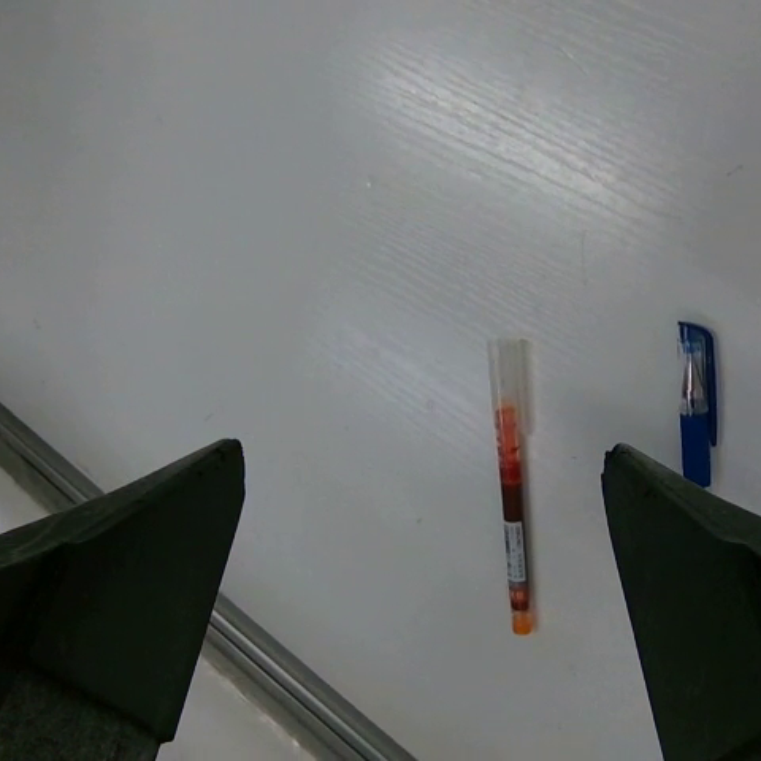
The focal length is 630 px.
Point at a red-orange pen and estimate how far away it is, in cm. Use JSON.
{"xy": [506, 352], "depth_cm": 27.4}
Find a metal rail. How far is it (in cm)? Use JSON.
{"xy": [267, 669], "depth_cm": 39.4}
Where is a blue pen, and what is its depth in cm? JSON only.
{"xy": [696, 347], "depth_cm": 23.7}
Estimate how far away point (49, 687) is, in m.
0.078
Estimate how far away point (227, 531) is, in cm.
13.9
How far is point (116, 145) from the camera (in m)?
0.355
